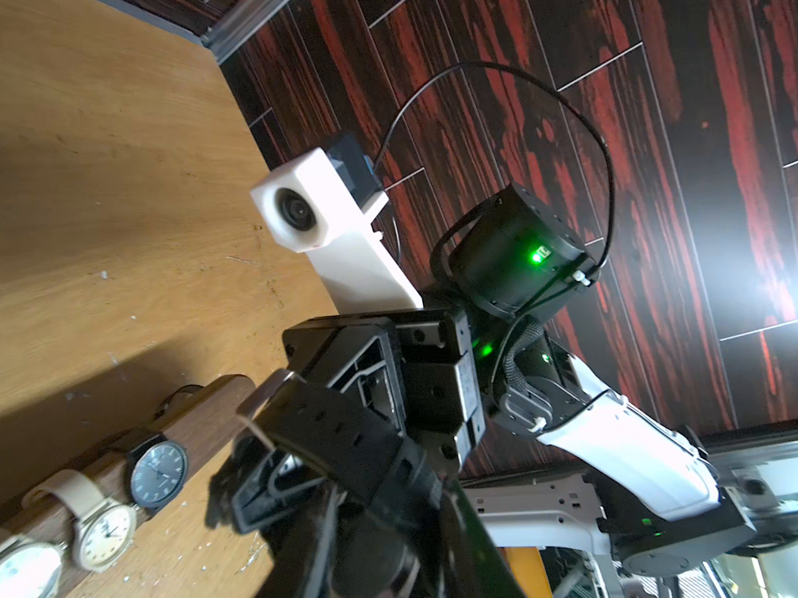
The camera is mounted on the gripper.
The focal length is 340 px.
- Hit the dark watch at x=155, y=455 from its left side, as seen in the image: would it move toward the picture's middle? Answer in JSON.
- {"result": "yes"}
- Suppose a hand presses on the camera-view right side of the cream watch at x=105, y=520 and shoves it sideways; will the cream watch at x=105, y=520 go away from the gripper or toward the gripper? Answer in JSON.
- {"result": "away from the gripper"}
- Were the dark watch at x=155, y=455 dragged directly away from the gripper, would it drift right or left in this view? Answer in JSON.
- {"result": "left"}
